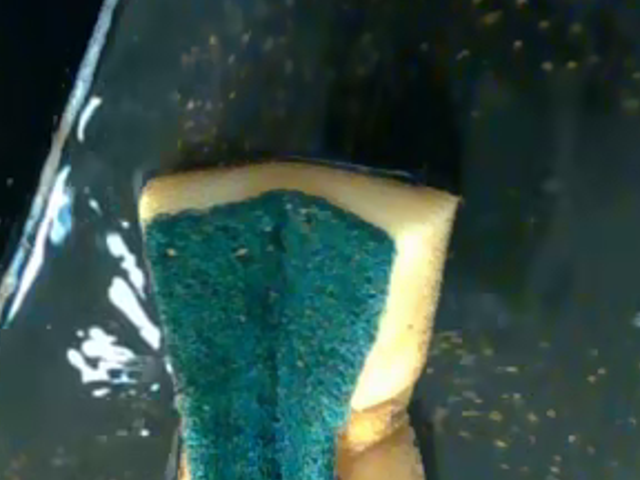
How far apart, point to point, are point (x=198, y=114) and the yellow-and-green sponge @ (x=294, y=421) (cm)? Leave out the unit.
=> 6.2
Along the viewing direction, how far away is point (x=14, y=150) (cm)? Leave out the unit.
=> 13.1
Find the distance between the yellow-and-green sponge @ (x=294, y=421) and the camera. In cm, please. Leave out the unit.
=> 11.3
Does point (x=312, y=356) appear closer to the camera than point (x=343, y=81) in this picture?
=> yes
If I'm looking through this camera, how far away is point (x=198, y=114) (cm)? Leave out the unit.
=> 13.9
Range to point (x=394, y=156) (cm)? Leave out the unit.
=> 13.9
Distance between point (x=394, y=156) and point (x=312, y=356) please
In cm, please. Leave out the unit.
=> 4.7
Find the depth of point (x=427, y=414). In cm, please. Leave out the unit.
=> 15.5
